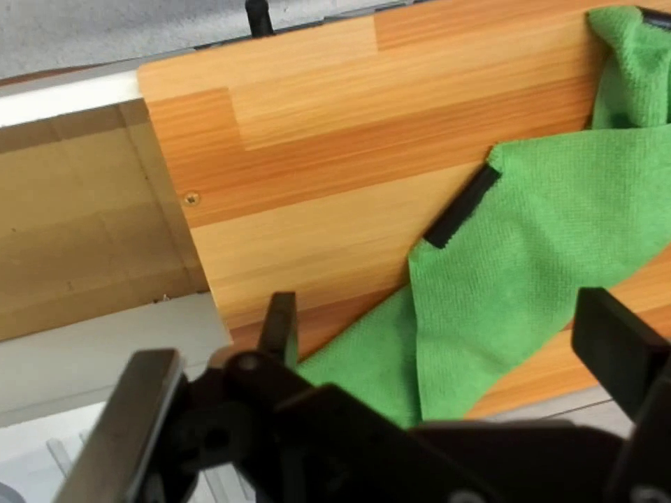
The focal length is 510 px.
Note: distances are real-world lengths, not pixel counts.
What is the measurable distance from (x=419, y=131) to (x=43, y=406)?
0.872 feet

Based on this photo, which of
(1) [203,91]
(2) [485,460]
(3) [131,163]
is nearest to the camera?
(2) [485,460]

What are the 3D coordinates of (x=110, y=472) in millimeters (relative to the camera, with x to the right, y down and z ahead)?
(-35, 34, 80)

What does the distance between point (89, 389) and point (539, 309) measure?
0.874 ft

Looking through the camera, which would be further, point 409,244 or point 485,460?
point 409,244

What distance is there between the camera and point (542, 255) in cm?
26.7

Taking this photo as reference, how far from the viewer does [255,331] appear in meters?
0.28

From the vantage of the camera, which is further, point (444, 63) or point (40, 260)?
point (40, 260)

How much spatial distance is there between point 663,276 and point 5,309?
42.5cm

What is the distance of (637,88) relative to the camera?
229mm

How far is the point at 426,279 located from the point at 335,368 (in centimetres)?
7.1

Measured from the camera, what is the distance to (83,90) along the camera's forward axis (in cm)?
24.0

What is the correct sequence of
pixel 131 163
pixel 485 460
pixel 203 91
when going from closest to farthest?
pixel 485 460
pixel 203 91
pixel 131 163

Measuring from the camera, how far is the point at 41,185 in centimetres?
32.5

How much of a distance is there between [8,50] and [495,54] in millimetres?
735

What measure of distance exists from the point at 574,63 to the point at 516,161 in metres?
0.05

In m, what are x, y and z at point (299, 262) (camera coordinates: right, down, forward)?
(-0.019, 0.006, 0.271)

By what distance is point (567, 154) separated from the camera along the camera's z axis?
25.1 cm

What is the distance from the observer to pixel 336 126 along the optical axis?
0.24 m

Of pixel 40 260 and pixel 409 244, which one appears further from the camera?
pixel 40 260

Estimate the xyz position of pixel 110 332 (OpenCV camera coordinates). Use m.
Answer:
(-0.155, 0.056, 0.361)

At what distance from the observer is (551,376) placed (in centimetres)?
30.4

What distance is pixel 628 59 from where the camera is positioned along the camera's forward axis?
22.6 centimetres
